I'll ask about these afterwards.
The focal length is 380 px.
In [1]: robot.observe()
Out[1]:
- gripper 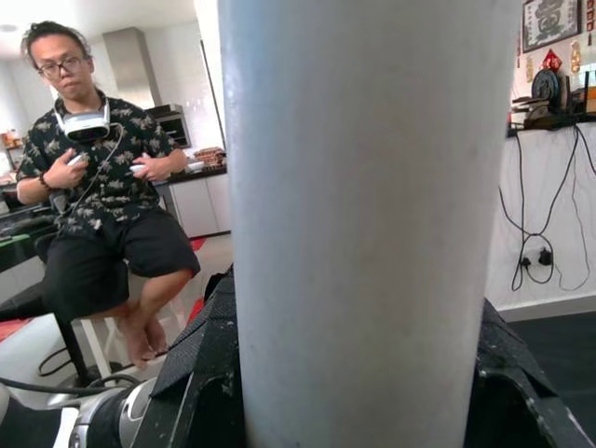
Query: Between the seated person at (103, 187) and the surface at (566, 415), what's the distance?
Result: 1565 mm
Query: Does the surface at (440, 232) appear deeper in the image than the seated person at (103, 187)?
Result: No
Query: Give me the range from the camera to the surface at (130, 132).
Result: 1446 mm
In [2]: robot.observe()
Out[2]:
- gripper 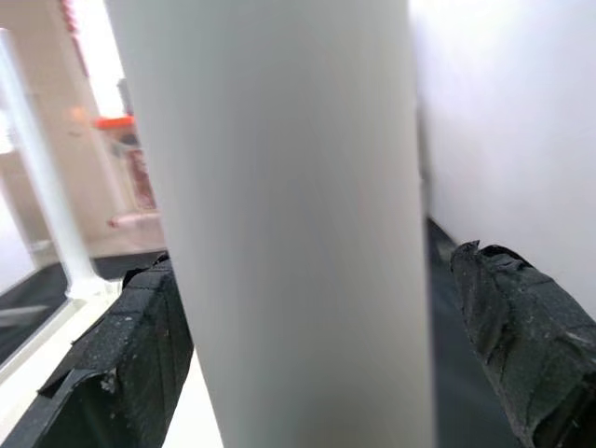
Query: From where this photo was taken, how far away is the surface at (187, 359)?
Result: 79 mm
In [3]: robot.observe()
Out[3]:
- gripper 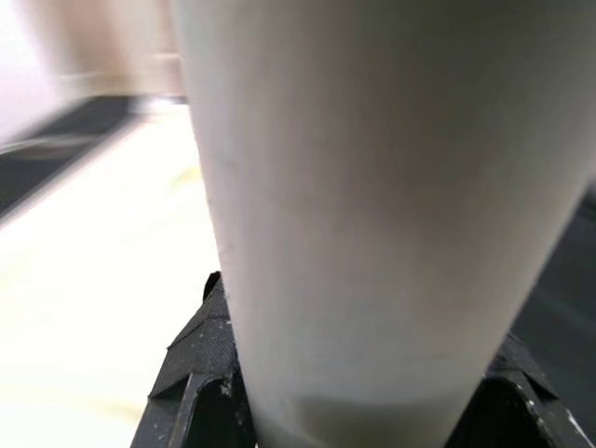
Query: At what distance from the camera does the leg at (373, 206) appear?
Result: 43 mm
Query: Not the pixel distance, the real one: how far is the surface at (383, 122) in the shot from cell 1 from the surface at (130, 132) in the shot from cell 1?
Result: 1576 mm
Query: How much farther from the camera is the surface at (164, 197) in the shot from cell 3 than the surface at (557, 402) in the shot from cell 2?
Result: 356 mm
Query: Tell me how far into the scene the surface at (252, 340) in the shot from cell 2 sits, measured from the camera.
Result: 64 mm
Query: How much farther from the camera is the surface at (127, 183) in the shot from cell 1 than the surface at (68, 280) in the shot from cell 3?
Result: 1110 mm
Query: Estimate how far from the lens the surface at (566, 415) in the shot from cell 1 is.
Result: 58 mm
